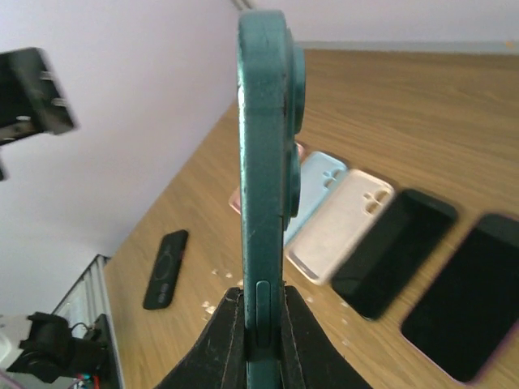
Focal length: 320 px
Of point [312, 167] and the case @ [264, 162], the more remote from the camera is point [312, 167].
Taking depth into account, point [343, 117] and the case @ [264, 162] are 489 mm apart.
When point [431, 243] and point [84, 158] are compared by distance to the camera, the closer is point [431, 243].
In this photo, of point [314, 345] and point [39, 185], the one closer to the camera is point [314, 345].
